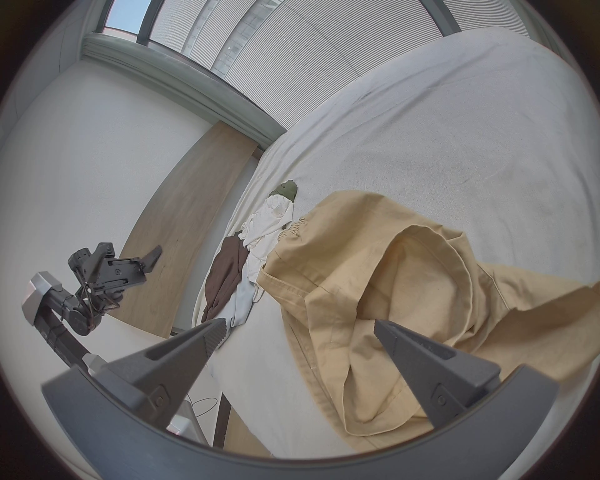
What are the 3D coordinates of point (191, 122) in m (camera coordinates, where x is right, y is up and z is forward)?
(-0.858, 0.930, 0.952)

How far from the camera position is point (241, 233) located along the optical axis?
577mm

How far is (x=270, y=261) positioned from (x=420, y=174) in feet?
0.825

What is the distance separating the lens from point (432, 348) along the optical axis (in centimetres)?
4.7

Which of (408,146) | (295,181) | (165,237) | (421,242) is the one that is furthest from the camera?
(165,237)

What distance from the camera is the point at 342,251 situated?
0.202 m

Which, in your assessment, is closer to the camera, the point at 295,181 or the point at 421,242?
the point at 421,242

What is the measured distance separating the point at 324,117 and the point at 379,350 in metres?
0.838

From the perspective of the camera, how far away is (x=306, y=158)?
52.9cm

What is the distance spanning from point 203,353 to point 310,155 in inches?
22.49

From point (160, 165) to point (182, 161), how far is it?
0.492 feet

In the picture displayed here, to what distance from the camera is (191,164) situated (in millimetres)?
870

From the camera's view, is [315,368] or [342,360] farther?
[315,368]

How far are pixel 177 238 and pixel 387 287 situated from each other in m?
0.980

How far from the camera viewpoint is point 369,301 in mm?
147

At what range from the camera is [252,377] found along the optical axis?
25.8 centimetres

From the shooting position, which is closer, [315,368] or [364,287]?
[364,287]

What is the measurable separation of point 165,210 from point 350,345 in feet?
3.410

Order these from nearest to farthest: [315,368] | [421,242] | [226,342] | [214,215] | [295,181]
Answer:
[421,242], [315,368], [226,342], [295,181], [214,215]

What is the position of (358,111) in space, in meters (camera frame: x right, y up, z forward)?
(0.192, 0.422, 0.423)

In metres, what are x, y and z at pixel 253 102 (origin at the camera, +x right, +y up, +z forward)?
(-0.357, 1.077, 1.004)

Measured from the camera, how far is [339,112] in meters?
0.530

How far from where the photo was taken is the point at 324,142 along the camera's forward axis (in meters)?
0.482
